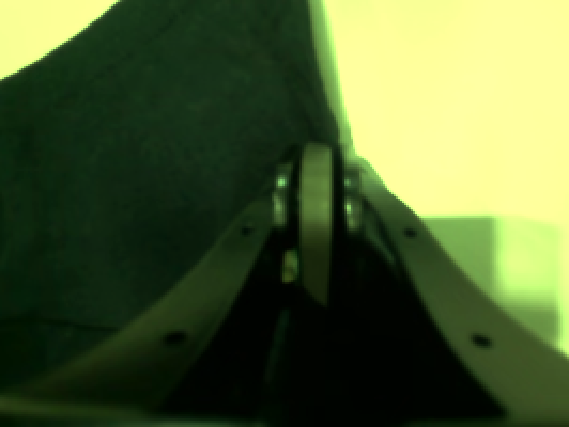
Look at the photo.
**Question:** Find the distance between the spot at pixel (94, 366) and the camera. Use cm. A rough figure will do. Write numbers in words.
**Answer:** six centimetres

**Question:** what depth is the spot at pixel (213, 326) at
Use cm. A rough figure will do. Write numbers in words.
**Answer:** six centimetres

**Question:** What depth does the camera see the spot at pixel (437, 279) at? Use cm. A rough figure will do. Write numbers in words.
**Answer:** seven centimetres

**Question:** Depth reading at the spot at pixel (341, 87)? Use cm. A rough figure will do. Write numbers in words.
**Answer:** sixteen centimetres

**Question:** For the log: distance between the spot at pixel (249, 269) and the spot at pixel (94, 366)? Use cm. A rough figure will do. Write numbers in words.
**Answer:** three centimetres

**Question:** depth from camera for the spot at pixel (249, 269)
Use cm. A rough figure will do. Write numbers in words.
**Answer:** eight centimetres

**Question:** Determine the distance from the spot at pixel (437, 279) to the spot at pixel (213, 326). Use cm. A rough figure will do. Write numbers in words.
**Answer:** four centimetres

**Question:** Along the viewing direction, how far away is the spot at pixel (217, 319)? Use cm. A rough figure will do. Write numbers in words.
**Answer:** six centimetres

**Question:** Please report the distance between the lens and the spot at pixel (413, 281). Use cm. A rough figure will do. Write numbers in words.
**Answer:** seven centimetres

